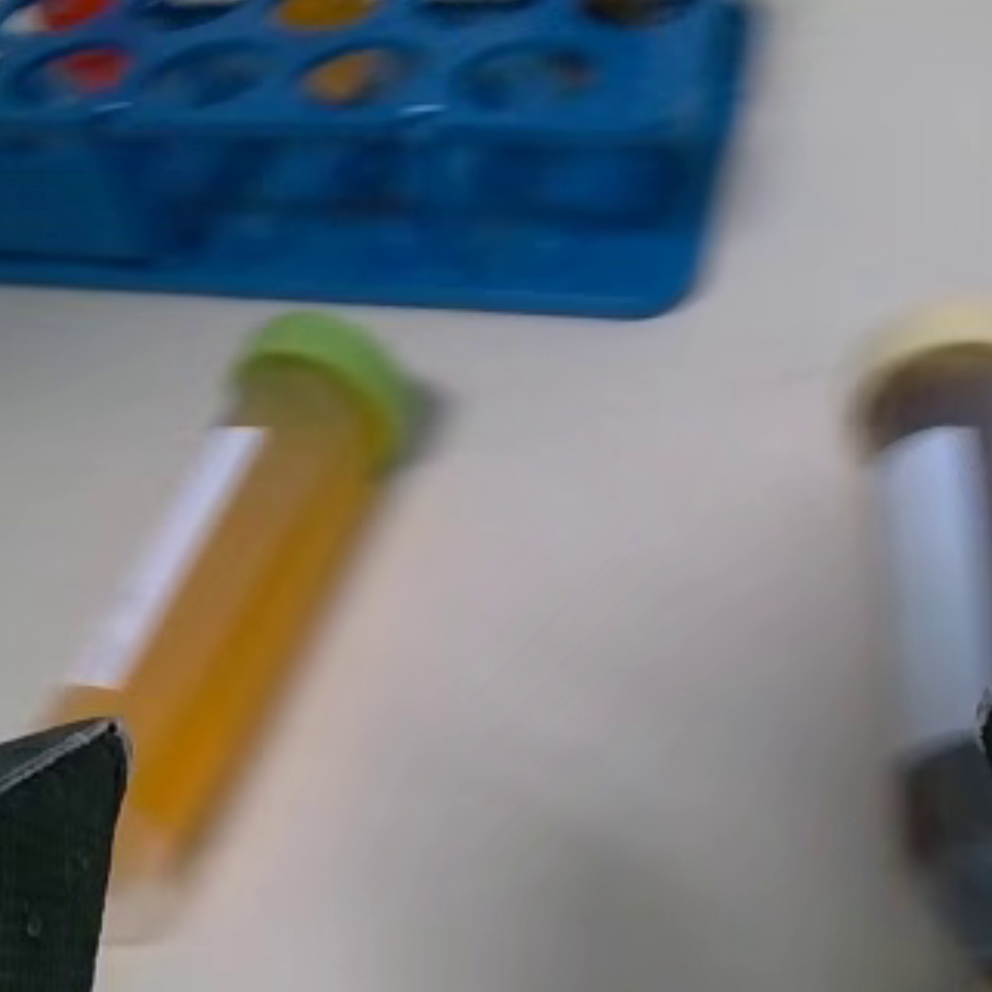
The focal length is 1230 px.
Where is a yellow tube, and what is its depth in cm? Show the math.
Position in the image: (190, 656)
Opposite edges: (145, 557), (302, 638)
Span in pixels = sqrt((302 - 145)^2 + (638 - 557)^2) = 177 px
Real span: about 3.0 cm
Distance from the camera = focal length * real span / span in pixels = 1230 * 3.0 / 177 = 20.8 cm
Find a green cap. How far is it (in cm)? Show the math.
Position in the image: (326, 341)
Opposite edges: (261, 327), (409, 423)
Span in pixels = sqrt((409 - 261)^2 + (423 - 327)^2) = 176 px
Real span: about 3.4 cm
Distance from the camera = focal length * real span / span in pixels = 1230 * 3.4 / 176 = 23.8 cm
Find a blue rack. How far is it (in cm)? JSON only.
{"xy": [270, 131], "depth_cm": 25.6}
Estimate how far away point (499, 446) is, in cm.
24.5
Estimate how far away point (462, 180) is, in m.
0.264
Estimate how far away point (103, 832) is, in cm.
9.4
